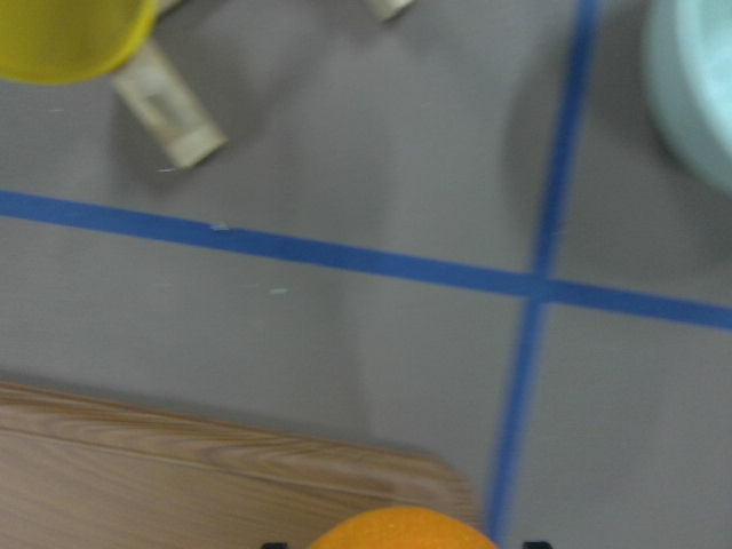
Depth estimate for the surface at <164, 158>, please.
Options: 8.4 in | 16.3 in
8.4 in

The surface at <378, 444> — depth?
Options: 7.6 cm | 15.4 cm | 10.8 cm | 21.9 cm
21.9 cm

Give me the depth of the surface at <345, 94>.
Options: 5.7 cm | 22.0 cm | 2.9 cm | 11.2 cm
22.0 cm

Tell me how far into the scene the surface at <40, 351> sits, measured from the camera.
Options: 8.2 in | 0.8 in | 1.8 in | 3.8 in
8.2 in

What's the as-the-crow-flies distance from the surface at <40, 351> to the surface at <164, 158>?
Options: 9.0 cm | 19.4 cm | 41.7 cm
9.0 cm

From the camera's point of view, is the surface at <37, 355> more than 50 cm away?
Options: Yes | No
No

